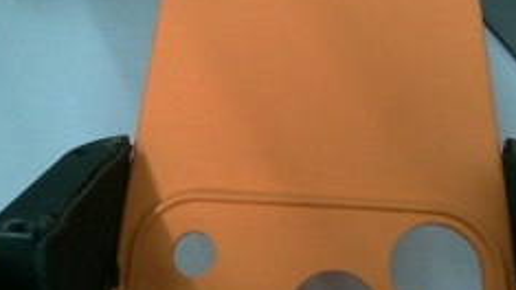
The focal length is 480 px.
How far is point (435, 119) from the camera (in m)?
0.09
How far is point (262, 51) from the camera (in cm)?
9.3
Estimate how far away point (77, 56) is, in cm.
17.4
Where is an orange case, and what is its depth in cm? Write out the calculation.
Location: (319, 135)
Edge pixels: (139, 127), (495, 127)
Apparent span = 495 - 139 = 356 px
Real span: about 6.5 cm
Distance from the camera = focal length * real span / apparent span = 480 * 6.5 / 356 = 8.8 cm
